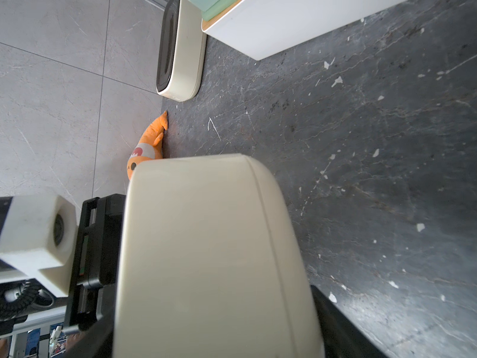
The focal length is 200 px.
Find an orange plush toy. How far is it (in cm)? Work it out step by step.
Position in the image: (148, 148)
Opposite edges: (140, 140), (161, 153)
Size in the image = √((161 - 140)² + (153 - 140)²) = 25 px
True size ≈ 7.2 cm
Distance = focal length × true size / size in the image = 200 × 7.2 / 25 = 57.6 cm
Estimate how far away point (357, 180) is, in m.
0.186
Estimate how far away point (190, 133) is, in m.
0.482
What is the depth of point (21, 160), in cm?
55.7
